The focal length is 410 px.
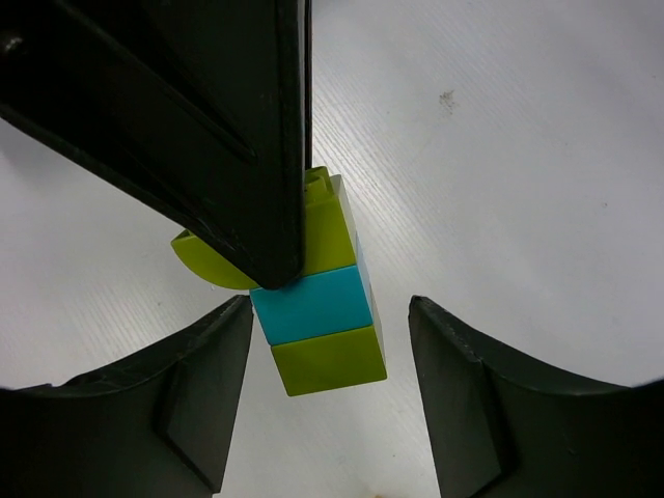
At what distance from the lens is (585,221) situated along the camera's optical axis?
0.30 m

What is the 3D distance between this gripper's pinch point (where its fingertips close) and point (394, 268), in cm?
15.2

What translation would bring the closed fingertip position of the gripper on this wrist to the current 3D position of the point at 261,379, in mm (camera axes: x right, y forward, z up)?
(-46, 133, -70)

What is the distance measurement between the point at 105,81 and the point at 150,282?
0.24 metres

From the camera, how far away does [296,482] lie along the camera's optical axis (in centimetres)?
27.0

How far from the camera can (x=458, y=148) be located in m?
0.31

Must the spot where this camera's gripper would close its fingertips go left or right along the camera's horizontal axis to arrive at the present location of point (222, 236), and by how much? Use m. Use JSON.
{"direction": "left", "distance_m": 0.025}

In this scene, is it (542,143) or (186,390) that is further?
(542,143)

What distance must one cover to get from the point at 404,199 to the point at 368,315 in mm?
200

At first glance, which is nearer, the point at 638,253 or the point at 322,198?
the point at 322,198

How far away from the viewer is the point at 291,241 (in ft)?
0.32

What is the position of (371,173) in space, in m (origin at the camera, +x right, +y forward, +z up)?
(0.032, 0.306, 0.055)

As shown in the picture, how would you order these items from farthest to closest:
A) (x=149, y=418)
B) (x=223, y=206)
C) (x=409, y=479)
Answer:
1. (x=409, y=479)
2. (x=223, y=206)
3. (x=149, y=418)

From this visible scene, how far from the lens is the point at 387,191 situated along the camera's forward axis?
0.995 feet

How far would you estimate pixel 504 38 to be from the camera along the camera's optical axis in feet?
1.06

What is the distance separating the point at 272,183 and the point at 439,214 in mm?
230

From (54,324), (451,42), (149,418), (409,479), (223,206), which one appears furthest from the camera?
(451,42)

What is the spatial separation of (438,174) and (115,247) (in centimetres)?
24.5

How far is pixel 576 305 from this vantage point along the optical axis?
28.7cm

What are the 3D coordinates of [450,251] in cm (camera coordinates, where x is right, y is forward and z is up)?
(8.8, 29.5, -0.3)

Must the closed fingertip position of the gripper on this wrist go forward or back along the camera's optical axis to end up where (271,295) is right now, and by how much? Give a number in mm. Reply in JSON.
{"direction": "back", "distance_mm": 35}

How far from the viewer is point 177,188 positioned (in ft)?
0.30

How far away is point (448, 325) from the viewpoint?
0.11m

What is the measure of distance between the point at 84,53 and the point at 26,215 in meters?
0.30

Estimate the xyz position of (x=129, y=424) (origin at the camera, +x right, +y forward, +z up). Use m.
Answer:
(-0.031, 0.064, -0.028)
